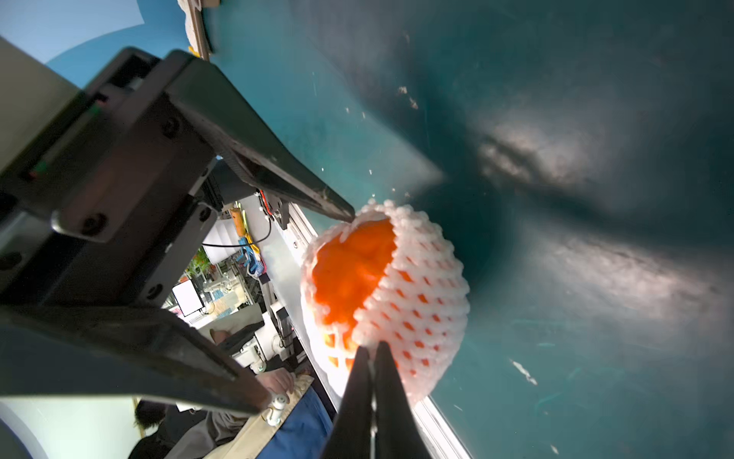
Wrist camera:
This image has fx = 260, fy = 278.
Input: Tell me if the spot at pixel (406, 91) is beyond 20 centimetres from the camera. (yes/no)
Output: no
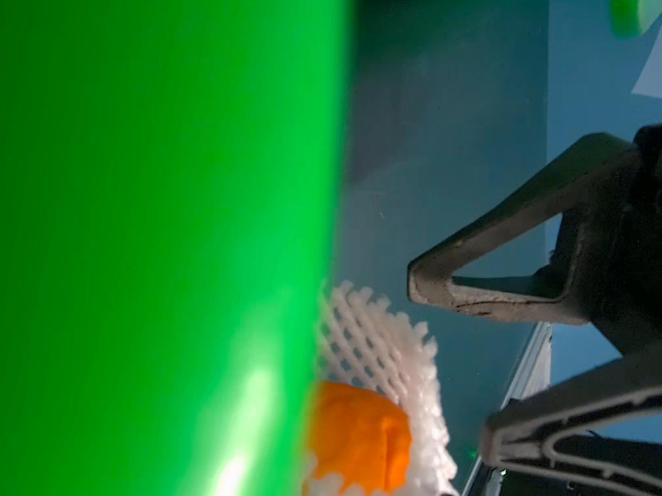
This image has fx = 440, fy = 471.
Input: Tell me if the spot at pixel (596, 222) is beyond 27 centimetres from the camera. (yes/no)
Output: no
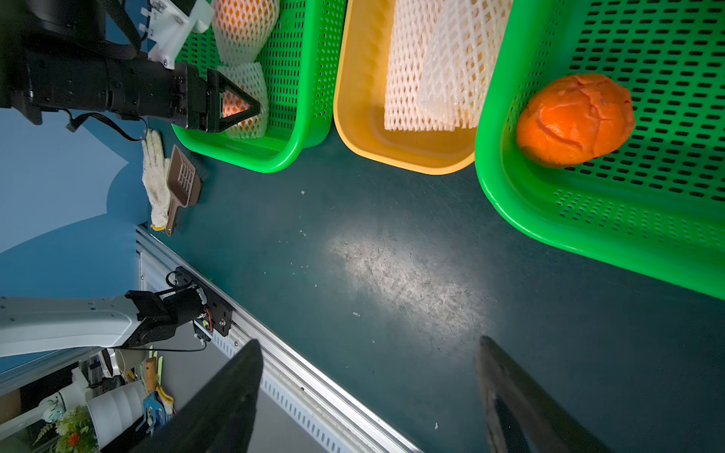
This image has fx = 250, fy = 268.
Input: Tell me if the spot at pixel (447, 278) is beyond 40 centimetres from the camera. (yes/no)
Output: no
